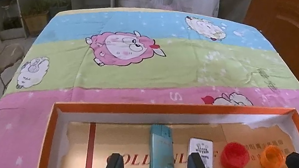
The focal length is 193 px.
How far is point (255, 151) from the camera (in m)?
0.20
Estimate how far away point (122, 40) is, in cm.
31.5
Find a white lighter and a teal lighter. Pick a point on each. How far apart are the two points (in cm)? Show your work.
White lighter: pixel (207, 153), depth ≈ 18.1 cm
Teal lighter: pixel (163, 165), depth ≈ 16.7 cm
Gap across the image ≈ 4.4 cm
Depth gap = 18.1 − 16.7 = 1.4 cm
Total distance = √(gap across the image² + depth gap²) = √(4.4² + 1.4²) = 4.6 cm
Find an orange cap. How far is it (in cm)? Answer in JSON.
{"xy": [271, 158], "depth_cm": 19.0}
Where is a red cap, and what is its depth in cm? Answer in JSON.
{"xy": [235, 157], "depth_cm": 18.3}
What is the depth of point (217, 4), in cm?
114.0
